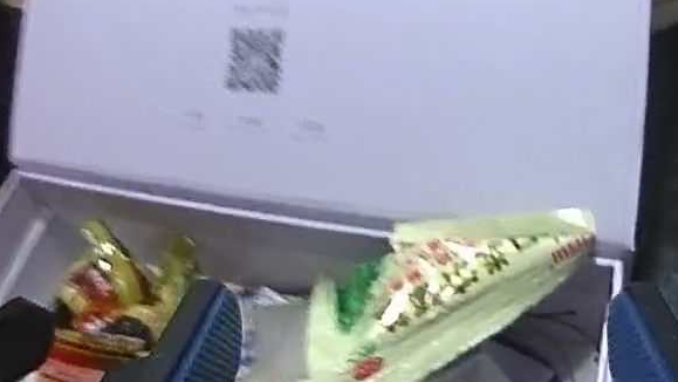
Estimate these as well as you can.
Prompt: Would rotating the camera to the right push the green sachet at (449, 286) further from the centre of view?
Response: no

Prompt: Would lifting the green sachet at (449, 286) straight up in the picture leave it on the left side of the image?
Response: no

